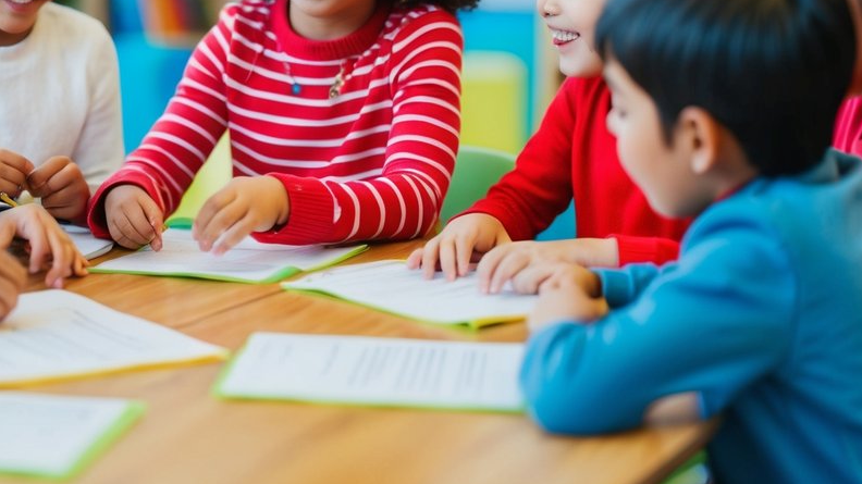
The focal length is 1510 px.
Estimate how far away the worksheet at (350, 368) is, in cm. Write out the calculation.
Endpoints: (226, 364), (518, 378)
Actual size ≈ 24.4 cm
Apparent size = √((518 - 226)² + (378 - 364)²) = 292 px
Depth = focal length × actual size / apparent size = 1510 × 24.4 / 292 = 126.2 cm
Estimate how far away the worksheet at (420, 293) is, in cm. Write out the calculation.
Endpoints: (306, 275), (529, 315)
Actual size ≈ 22.6 cm
Apparent size = √((529 - 306)² + (315 - 275)²) = 227 px
Depth = focal length × actual size / apparent size = 1510 × 22.6 / 227 = 150.3 cm
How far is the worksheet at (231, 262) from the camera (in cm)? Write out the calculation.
Endpoints: (92, 269), (365, 247)
Actual size ≈ 30.3 cm
Apparent size = √((365 - 92)² + (269 - 247)²) = 274 px
Depth = focal length × actual size / apparent size = 1510 × 30.3 / 274 = 167.0 cm
